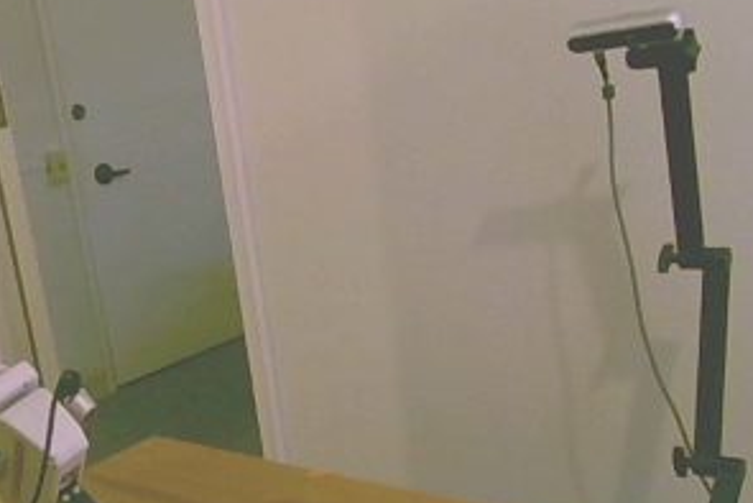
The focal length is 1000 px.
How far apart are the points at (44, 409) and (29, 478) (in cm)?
8.4
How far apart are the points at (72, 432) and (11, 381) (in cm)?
7.4
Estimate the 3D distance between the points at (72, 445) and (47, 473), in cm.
4.1
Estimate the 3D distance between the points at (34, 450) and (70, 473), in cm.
5.6
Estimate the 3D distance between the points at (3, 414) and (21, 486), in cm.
10.7
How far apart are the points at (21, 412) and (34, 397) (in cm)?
1.9
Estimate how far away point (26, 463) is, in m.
0.868
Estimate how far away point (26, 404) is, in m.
0.838
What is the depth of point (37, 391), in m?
0.850
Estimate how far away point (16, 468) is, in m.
0.901
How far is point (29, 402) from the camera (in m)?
0.840
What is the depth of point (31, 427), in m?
0.824
